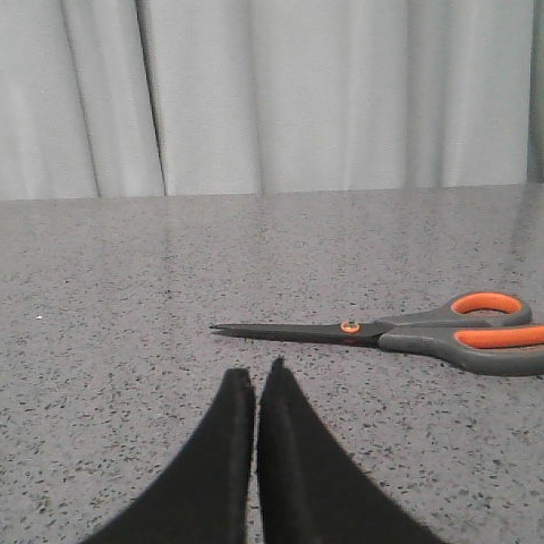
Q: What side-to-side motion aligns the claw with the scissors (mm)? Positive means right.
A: +125
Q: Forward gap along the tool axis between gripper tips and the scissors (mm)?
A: 172
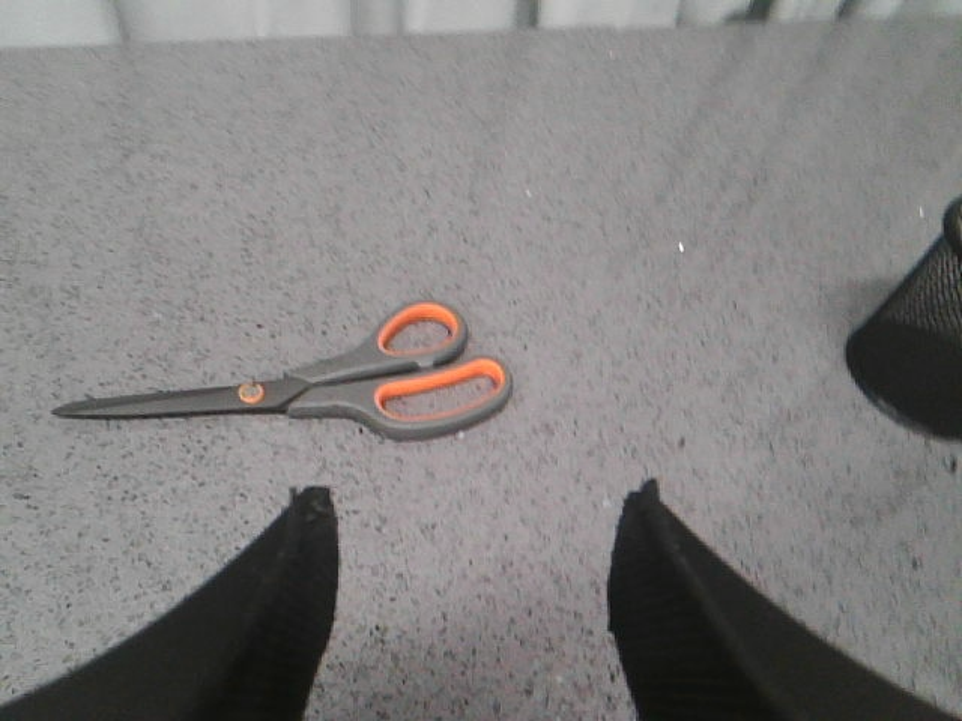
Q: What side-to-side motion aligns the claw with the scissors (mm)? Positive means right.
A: -56
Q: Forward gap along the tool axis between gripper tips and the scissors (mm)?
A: 218
